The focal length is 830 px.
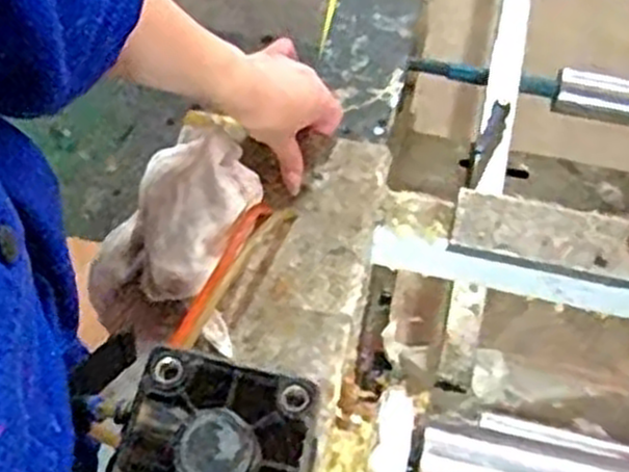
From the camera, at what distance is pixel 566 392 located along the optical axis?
1.175 meters

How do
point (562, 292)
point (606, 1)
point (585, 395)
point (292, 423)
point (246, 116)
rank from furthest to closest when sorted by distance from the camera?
point (606, 1)
point (585, 395)
point (562, 292)
point (246, 116)
point (292, 423)

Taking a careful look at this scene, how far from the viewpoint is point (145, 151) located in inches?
81.09

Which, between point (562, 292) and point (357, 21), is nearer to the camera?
point (562, 292)

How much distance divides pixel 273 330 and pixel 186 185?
130 mm

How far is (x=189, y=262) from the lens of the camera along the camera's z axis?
0.599 m

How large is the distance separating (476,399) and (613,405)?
0.617 ft

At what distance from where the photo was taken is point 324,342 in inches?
24.88

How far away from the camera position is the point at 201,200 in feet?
1.990

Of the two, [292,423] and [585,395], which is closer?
[292,423]

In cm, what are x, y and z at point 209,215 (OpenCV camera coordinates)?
(-7.7, -1.5, 60.5)

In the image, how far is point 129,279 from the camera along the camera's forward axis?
0.645 m

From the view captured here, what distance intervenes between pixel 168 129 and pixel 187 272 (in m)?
1.519

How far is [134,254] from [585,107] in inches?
30.16

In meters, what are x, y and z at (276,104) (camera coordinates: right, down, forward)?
(-0.028, -0.095, 0.601)

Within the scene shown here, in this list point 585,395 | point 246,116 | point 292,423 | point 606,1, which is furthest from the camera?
point 606,1

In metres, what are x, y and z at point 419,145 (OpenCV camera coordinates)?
(0.154, -0.133, 1.231)

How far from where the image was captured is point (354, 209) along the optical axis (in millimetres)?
680

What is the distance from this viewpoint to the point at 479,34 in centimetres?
242.5

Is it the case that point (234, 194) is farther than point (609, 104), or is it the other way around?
point (609, 104)

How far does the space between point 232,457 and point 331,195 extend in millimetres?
305

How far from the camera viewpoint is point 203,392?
0.452 metres

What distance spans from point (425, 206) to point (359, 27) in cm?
51.3
